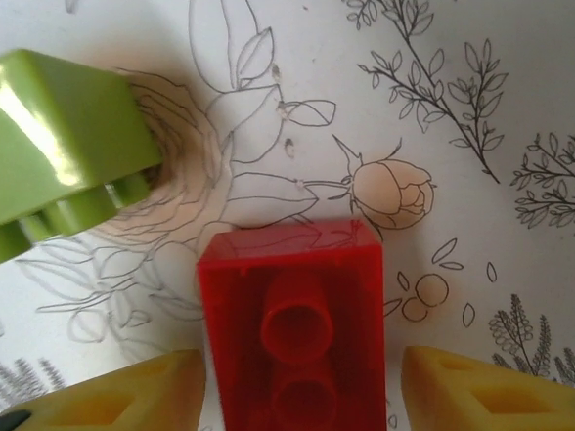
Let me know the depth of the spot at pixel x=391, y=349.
Its depth is about 4 inches.
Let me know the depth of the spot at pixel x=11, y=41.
Its depth is about 3 inches.
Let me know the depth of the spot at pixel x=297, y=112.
Its depth is about 3 inches.
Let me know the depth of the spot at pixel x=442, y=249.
Its depth is about 3 inches.
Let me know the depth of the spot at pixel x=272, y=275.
Its depth is about 3 inches.
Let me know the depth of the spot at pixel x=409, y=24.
Its depth is about 3 inches.
